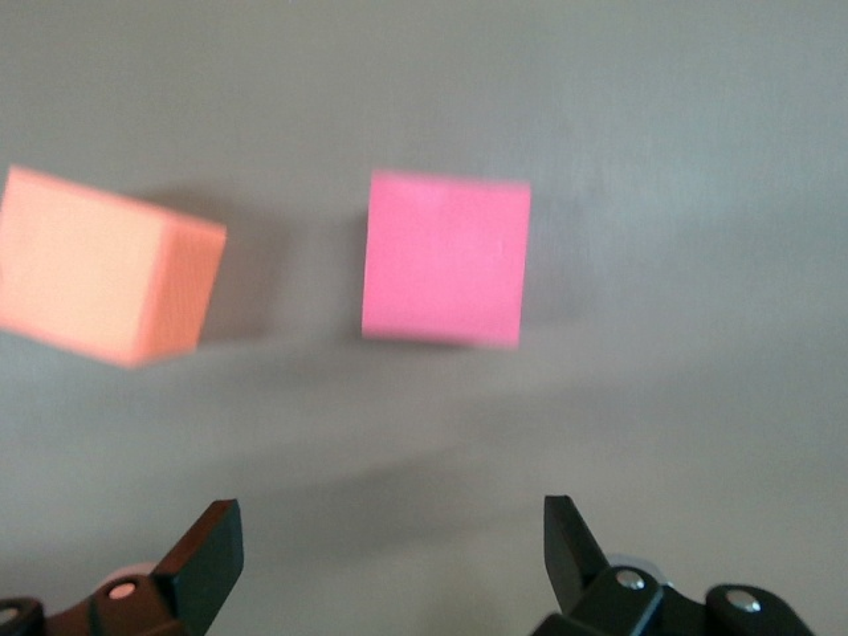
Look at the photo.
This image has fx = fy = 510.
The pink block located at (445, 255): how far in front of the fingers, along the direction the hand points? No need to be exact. 4 cm
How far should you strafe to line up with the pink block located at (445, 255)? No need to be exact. Right by 2 cm
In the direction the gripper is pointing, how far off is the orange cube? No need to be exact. 4 cm
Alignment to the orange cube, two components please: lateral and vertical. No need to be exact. Left by 11 cm / up by 7 cm
